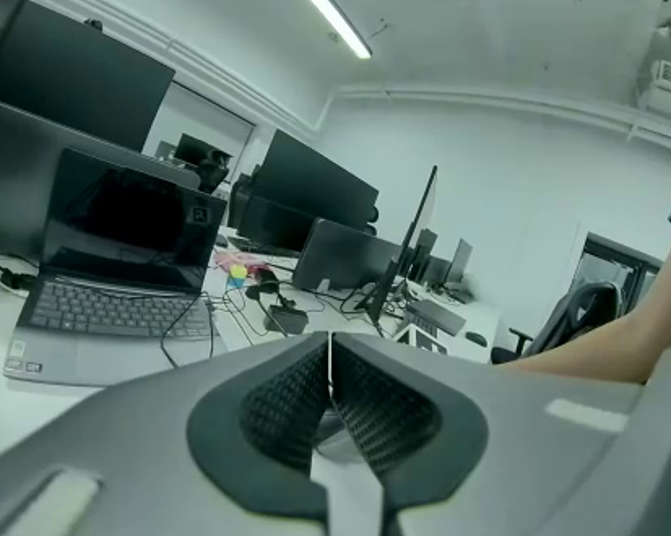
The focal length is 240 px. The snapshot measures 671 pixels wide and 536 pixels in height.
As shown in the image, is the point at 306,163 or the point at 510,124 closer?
the point at 306,163

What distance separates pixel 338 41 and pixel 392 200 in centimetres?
207.7

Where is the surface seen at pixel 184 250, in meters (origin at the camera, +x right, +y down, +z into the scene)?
(-0.292, -0.024, 0.431)

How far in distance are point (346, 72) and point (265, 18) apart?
1493 mm

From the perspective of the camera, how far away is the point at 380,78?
2931mm

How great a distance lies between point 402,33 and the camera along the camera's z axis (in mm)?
1976

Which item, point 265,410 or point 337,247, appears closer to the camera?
point 265,410

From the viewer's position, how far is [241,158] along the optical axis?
3.240 meters

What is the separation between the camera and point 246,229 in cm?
72.6

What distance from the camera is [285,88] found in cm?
270.7

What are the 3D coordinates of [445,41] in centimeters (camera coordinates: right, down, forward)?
(128.1, -244.4, 187.2)

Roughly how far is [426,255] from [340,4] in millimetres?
2872

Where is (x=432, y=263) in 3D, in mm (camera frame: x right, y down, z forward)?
(697, -15, 1711)

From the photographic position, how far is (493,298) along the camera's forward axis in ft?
7.311

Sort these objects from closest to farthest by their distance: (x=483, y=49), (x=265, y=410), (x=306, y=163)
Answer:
(x=265, y=410) → (x=306, y=163) → (x=483, y=49)

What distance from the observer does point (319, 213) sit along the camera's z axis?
2.940 ft

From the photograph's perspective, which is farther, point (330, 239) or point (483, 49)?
point (483, 49)

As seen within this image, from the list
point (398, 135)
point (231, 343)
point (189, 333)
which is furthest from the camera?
point (398, 135)

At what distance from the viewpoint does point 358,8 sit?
1.779m

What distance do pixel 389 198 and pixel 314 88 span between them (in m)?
2.041

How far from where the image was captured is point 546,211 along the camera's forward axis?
6.273ft

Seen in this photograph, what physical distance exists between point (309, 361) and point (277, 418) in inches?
1.02

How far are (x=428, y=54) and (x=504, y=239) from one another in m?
2.358
